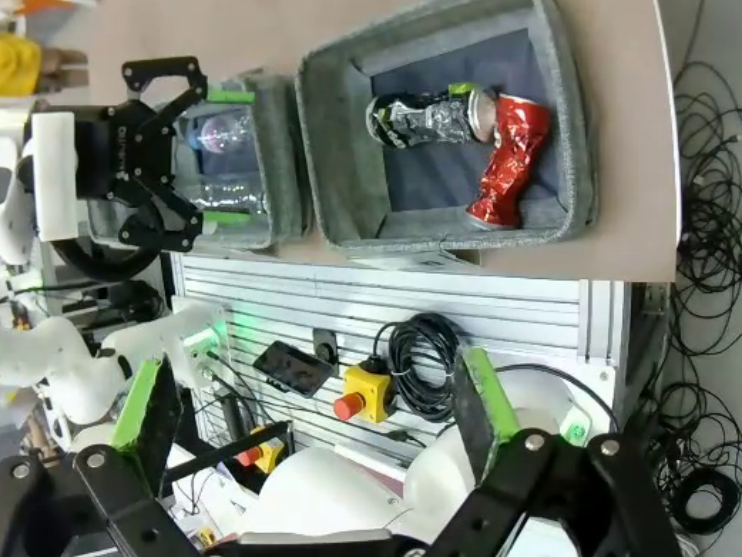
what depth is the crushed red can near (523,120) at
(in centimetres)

About 41.3cm

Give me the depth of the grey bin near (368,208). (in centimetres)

About 60.1cm

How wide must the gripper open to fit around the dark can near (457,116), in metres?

About 0.047m

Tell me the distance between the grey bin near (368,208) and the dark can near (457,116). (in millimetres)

About 177mm

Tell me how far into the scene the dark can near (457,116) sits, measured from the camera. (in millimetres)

About 459mm

